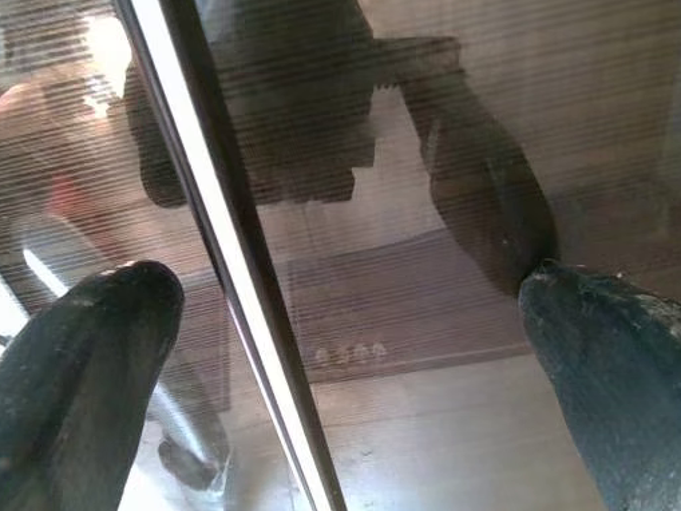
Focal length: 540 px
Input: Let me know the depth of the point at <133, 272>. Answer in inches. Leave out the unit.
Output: 3.4
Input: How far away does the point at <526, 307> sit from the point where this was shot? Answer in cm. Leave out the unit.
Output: 10.0
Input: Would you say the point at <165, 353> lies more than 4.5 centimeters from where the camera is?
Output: yes
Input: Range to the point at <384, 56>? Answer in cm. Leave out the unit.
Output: 8.6
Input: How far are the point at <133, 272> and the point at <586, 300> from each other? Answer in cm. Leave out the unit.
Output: 7.0
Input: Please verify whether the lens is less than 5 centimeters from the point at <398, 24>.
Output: no
